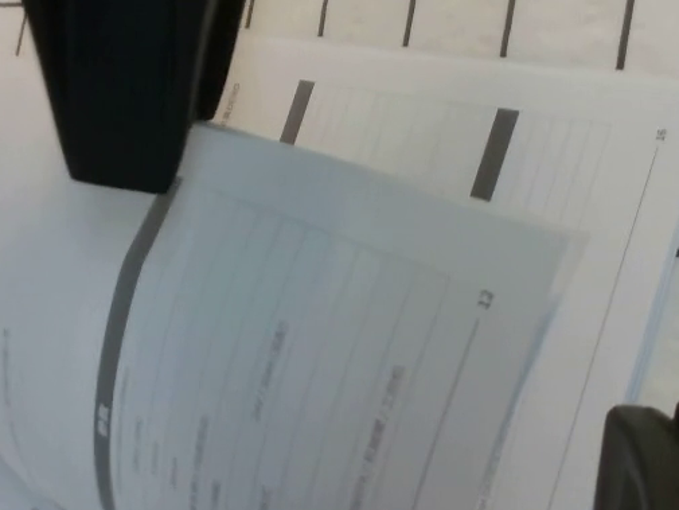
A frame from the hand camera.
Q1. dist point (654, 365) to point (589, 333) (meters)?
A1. 0.022 m

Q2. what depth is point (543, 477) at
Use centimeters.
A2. 25.7 cm

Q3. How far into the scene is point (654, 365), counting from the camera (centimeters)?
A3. 24.7 cm

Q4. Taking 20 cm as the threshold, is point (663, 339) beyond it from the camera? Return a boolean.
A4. true

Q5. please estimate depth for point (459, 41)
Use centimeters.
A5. 31.0 cm

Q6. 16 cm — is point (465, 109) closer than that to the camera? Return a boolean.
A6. false

